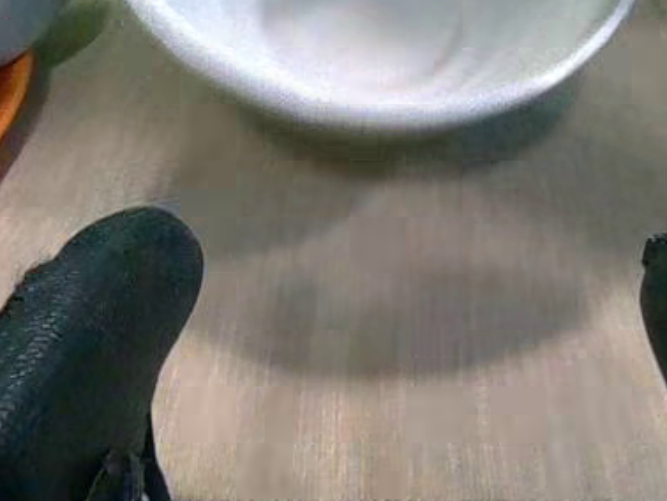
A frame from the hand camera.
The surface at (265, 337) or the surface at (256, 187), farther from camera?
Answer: The surface at (256, 187).
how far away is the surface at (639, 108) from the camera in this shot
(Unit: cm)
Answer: About 27.1cm.
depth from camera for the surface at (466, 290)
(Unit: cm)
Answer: About 22.0cm.
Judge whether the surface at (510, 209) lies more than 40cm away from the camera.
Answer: No.
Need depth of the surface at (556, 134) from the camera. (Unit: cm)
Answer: About 26.3cm.
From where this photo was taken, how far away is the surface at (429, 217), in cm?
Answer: About 23.9cm.
